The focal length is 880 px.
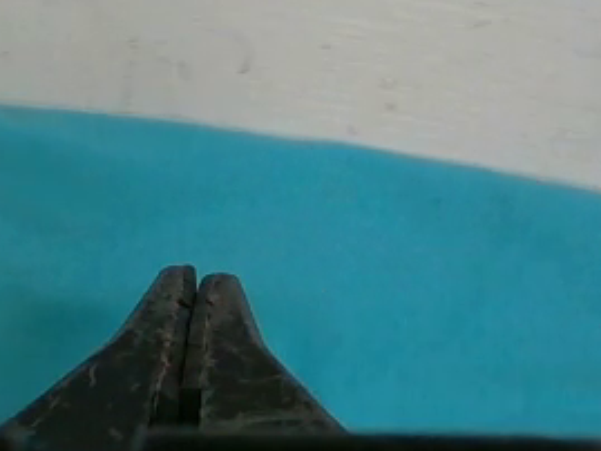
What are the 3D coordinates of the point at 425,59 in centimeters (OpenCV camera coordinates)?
(3.6, -4.9, 25.7)

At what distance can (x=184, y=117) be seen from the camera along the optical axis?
0.797 ft

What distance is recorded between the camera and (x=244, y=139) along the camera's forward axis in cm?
24.2

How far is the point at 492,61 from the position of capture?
26.0 centimetres

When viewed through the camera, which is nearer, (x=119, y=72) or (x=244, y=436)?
(x=244, y=436)

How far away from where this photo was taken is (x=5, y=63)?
0.24 metres

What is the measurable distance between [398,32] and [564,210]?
0.228 ft

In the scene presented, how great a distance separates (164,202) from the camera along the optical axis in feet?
0.78

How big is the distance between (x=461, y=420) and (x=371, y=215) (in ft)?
0.20

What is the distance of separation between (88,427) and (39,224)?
6.24 inches

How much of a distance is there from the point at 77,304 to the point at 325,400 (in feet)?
0.23

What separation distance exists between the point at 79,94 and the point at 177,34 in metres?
0.03

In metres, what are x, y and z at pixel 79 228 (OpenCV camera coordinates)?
(-0.060, 0.001, 0.233)

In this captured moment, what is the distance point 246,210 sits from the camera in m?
0.24

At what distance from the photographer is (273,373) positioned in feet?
0.33

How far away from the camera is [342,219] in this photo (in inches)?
9.59

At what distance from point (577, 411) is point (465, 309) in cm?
4.1

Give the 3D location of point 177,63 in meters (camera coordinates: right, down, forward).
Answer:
(-0.035, -0.046, 0.245)

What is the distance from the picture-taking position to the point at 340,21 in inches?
10.02
